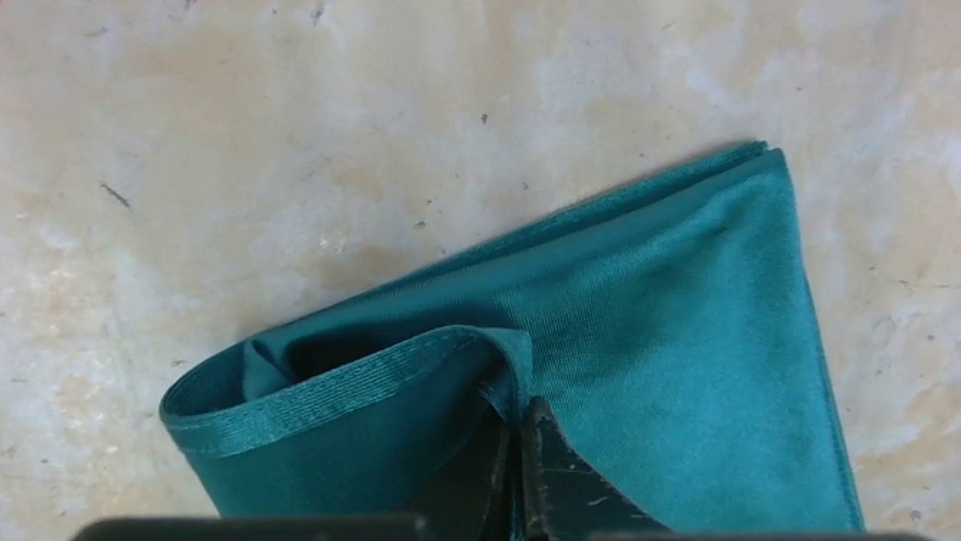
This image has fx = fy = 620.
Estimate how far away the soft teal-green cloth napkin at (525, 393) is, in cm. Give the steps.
Actual span ≈ 16.0 cm
Edge pixels: (190, 463), (817, 333)
Apparent span = √((817 − 190)² + (463 − 333)²) = 640 px
Depth = focal length × actual span / apparent span = 620 × 16.0 / 640 = 15.5 cm
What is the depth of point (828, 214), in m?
0.163
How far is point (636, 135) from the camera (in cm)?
15.0
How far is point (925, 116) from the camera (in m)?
0.160
